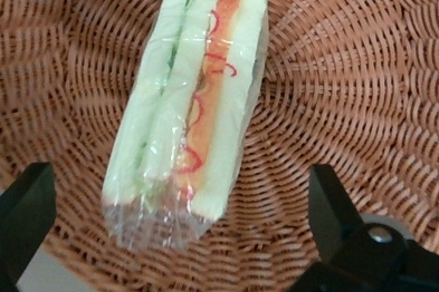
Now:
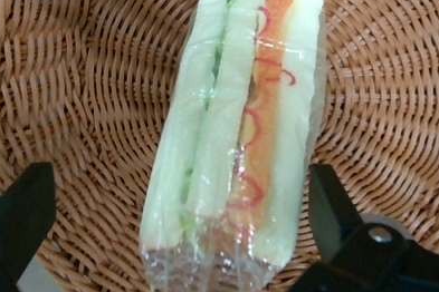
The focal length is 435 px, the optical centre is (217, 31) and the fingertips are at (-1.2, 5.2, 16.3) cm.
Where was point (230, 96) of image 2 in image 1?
[180, 84]
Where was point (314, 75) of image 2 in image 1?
[252, 68]
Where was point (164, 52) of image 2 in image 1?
[137, 46]
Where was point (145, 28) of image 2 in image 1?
[121, 24]
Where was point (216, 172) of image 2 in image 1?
[162, 144]
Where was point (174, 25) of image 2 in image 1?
[146, 22]
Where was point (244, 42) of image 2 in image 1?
[196, 40]
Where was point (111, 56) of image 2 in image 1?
[90, 48]
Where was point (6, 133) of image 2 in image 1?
out of view
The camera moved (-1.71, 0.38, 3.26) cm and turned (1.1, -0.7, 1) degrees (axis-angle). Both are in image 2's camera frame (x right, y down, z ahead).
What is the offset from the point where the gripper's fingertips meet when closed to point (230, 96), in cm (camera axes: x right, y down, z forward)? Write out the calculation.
Same point in image 1: (180, 84)
Lens distortion: small
Corrected for the turn = (180, 84) rotated by (-1.1, 0.7, -1) degrees = (186, 93)
Disparity in x = 186 - 230 = -44 px
Pixels from centre = 186 - 217 = -31 px
Depth = (focal length · move right - pixels from centre · move ahead) / disparity = (435 · (-1.71) - (-31) · 3.26) / (-44) = (-743.85 - (-101.06)) / (-44) = -642.79 / (-44) = 14.6 cm
Right of the camera = (x - centre x) · depth / focal length = (230 - 217) · 14.6 / 435 = 0.4 cm
Down from the camera = (y - centre y) · depth / focal length = (96 - 31) · 14.6 / 435 = 2.2 cm
Offset = (right, down, depth) - fingertips = (0.4, 2.2, 14.6) - (-1.2, 5.2, 16.3) = (1.6, -3.0, -1.7) cm
Between the fingers? no
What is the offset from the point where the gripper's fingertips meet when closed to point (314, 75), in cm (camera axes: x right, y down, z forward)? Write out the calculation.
Same point in image 1: (252, 68)
Lens distortion: small
Corrected for the turn = (252, 68) rotated by (-1.1, 0.7, -1) degrees = (258, 76)
Disparity in x = 258 - 314 = -56 px
Pixels from centre = 258 - 217 = 41 px
Depth = (focal length · move right - pixels from centre · move ahead) / disparity = (435 · (-1.71) - 41 · 3.26) / (-56) = (-743.85 - 133.66) / (-56) = -877.51 / (-56) = 15.7 cm
Right of the camera = (x - centre x) · depth / focal length = (314 - 217) · 15.7 / 435 = 3.5 cm
Down from the camera = (y - centre y) · depth / focal length = (75 - 31) · 15.7 / 435 = 1.6 cm
Offset = (right, down, depth) - fingertips = (3.5, 1.6, 15.7) - (-1.2, 5.2, 16.3) = (4.7, -3.6, -0.6) cm
Between the fingers? no
